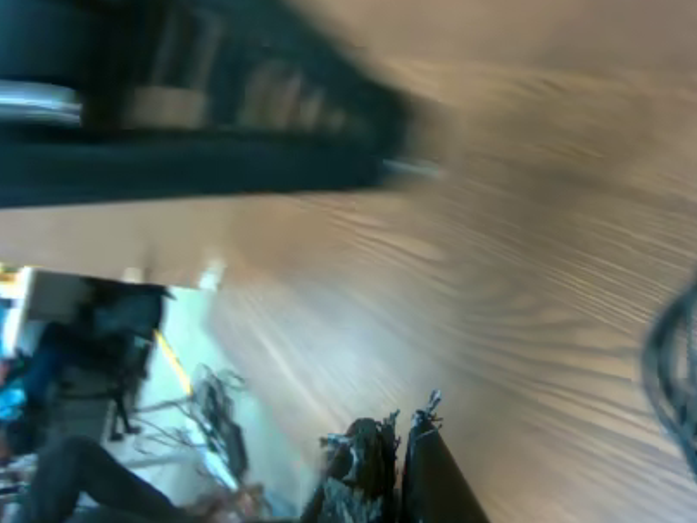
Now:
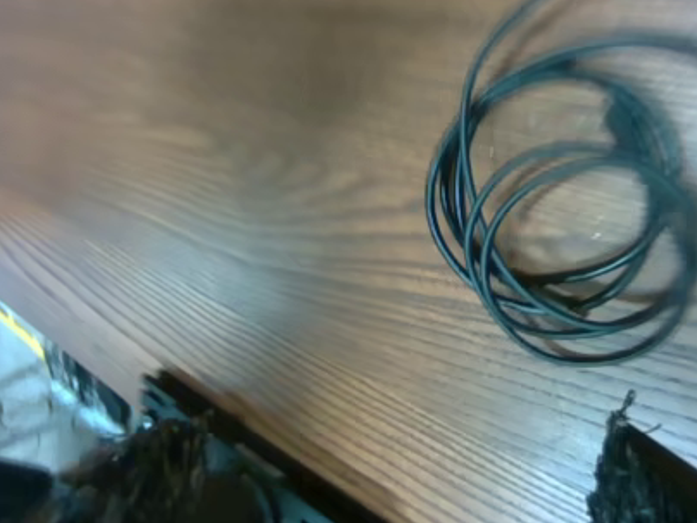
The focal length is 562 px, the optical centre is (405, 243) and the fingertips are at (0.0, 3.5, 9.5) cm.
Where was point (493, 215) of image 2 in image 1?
out of view
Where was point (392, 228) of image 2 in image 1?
[598, 368]
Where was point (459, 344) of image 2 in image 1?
[648, 488]
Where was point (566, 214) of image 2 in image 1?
out of view
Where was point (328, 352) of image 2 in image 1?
[512, 463]
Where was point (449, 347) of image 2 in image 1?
[637, 489]
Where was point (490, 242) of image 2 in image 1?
out of view
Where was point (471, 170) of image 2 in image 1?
[691, 338]
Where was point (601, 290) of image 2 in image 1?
out of view
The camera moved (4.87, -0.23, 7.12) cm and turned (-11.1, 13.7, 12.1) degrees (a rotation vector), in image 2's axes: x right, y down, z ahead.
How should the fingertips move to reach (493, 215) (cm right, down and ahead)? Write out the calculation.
Match in image 1: out of view, so can't triangulate
Estimated depth ≈ 27.6 cm
Right of the camera = (x - centre x) × depth / focal length = (493 - 405) × 27.6 / 562 = 4.3 cm
Down from the camera = (y - centre y) × depth / focal length = (215 - 243) × 27.6 / 562 = -1.4 cm
Offset = (right, down, depth) - fingertips = (4.3, -1.4, 27.6) - (0.0, 3.5, 9.5) = (4.3, -4.9, 18.1) cm
Between the fingers? no
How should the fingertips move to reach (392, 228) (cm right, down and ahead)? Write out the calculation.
Match in image 1: (598, 368)
Lens distortion: small
With the camera's turn undone = (598, 368) rotated by (11.1, -13.7, -12.1) degrees = (464, 227)
Parallax in x = 464 - 392 = 72 px
Pixels from centre = 464 - 405 = 59 px
Depth = (focal length × move right - pixels from centre × move ahead) / parallax = (562 × 4.87 - 59 × 7.12) / 72 = (2736.94 - 420.08) / 72 = 2316.86 / 72 = 32.2 cm
Right of the camera = (x - centre x) × depth / focal length = (392 - 405) × 32.2 / 562 = -0.7 cm
Down from the camera = (y - centre y) × depth / focal length = (228 - 243) × 32.2 / 562 = -0.9 cm
Offset = (right, down, depth) - fingertips = (-0.7, -0.9, 32.2) - (0.0, 3.5, 9.5) = (-0.7, -4.4, 22.7) cm
Between the fingers? no
